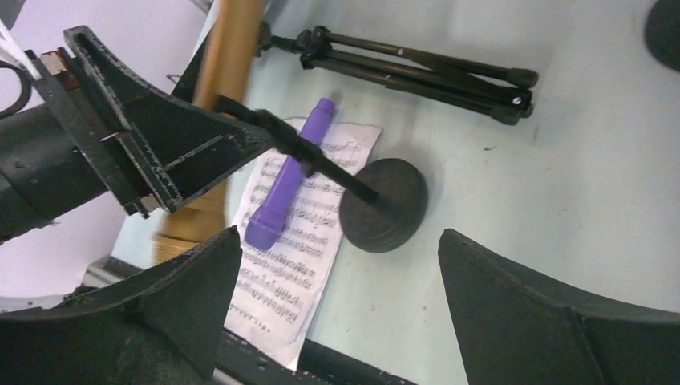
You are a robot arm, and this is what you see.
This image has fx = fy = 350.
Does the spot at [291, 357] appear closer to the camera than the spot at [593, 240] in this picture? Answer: No.
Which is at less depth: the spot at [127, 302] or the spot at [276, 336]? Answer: The spot at [127, 302].
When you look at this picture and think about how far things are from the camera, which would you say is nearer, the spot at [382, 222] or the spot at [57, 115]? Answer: The spot at [57, 115].
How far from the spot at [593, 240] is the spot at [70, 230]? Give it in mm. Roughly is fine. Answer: Approximately 929 millimetres.
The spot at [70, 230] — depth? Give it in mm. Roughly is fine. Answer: Approximately 745 millimetres.
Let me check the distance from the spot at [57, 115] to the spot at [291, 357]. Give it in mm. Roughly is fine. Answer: Approximately 351 millimetres.
